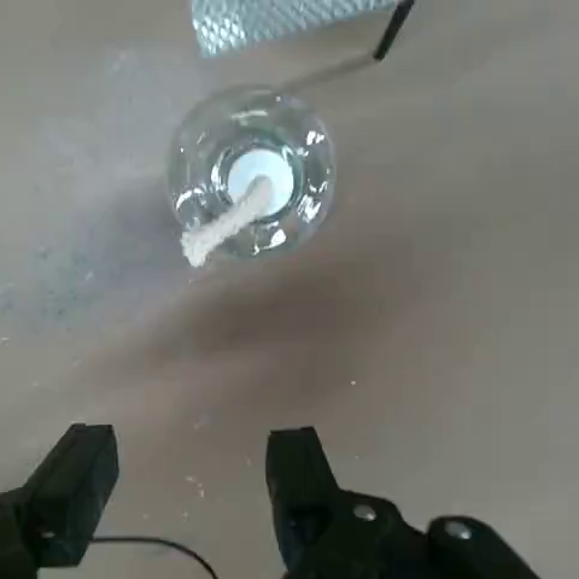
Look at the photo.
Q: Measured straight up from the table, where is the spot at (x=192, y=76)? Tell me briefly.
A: Its height is 0.0 cm.
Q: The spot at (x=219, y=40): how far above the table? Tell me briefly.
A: Its height is 13.0 cm.
